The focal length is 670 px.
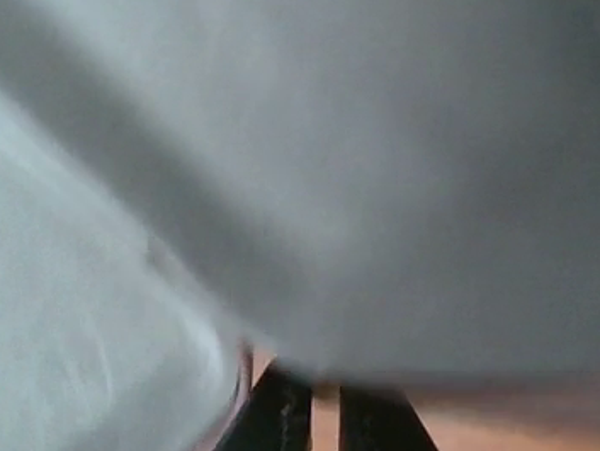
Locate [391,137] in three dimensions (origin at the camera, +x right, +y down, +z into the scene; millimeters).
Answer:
(12, -12, 86)

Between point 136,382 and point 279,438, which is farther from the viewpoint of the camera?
point 136,382

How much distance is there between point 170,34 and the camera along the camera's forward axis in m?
0.087

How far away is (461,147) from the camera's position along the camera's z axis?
84 millimetres

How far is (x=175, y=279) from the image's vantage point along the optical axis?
0.098 m

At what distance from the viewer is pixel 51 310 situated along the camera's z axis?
103mm

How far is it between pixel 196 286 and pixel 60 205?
0.076ft

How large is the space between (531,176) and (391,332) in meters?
0.029

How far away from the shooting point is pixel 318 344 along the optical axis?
0.325 feet

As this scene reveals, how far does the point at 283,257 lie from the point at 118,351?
29 millimetres

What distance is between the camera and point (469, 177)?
0.085m

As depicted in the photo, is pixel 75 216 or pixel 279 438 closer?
pixel 279 438

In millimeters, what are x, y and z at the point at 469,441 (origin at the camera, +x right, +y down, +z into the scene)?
(25, 31, 99)

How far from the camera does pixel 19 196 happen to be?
3.86 inches

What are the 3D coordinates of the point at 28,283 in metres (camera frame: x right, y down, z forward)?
(-0.041, 0.008, 0.102)

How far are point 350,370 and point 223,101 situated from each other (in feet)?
0.141

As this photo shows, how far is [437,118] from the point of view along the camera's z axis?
83 millimetres

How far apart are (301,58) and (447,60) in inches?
0.75

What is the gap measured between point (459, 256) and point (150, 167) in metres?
0.045

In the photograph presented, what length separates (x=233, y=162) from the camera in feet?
0.308

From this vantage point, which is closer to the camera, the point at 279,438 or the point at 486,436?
the point at 279,438
